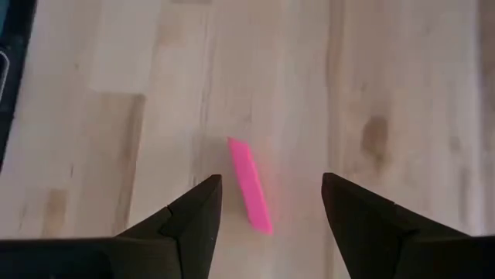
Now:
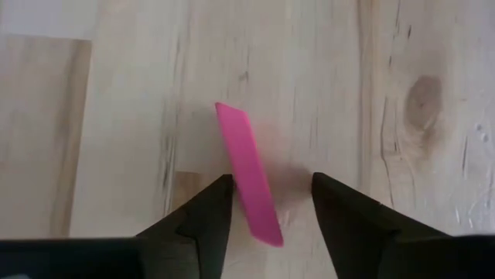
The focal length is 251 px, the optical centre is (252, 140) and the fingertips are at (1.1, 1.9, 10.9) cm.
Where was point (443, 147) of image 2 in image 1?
[390, 168]
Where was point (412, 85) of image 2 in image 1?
[366, 123]
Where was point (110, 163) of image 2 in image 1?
[156, 179]
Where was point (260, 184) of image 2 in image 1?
[258, 197]
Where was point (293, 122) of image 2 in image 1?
[282, 151]
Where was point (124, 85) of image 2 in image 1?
[166, 126]
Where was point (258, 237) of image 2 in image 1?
[256, 229]
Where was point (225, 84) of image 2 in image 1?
[235, 123]
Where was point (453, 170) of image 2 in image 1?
[398, 184]
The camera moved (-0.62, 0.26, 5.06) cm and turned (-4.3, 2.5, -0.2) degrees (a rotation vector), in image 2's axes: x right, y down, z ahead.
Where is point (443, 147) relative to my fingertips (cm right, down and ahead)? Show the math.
Same point in image 1: (390, 168)
Lens distortion: small
Corrected for the turn = (390, 168) rotated by (4.3, -2.5, 0.2) degrees = (375, 149)
Shift in x = 375 - 443 = -68 px
Pixels from centre = 375 - 252 = 123 px
Depth = (focal length · move right - pixels from centre · move ahead) / shift = (251 · (-0.62) - 123 · 5.06) / (-68) = (-155.62 - 622.38) / (-68) = -778 / (-68) = 11.4 cm
Right of the camera = (x - centre x) · depth / focal length = (443 - 252) · 11.4 / 251 = 8.7 cm
Down from the camera = (y - centre y) · depth / focal length = (147 - 140) · 11.4 / 251 = 0.3 cm
From the fingertips = (right, down, depth) - fingertips = (8.7, 0.3, 11.4) - (1.1, 1.9, 10.9) = (7.6, -1.6, 0.5) cm
If I closed now, would that point be between the fingertips? no
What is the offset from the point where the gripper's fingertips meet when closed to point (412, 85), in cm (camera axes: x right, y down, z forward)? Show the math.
Same point in image 1: (366, 123)
Lens distortion: small
Corrected for the turn = (366, 123) rotated by (4.3, -2.5, 0.2) degrees = (354, 105)
Shift in x = 354 - 412 = -58 px
Pixels from centre = 354 - 252 = 102 px
Depth = (focal length · move right - pixels from centre · move ahead) / shift = (251 · (-0.62) - 102 · 5.06) / (-58) = (-155.62 - 516.12) / (-58) = -671.74 / (-58) = 11.6 cm
Right of the camera = (x - centre x) · depth / focal length = (412 - 252) · 11.6 / 251 = 7.4 cm
Down from the camera = (y - centre y) · depth / focal length = (85 - 140) · 11.6 / 251 = -2.5 cm
From the fingertips = (right, down, depth) - fingertips = (7.4, -2.5, 11.6) - (1.1, 1.9, 10.9) = (6.3, -4.4, 0.7) cm
If I closed now, would that point be between the fingertips? no
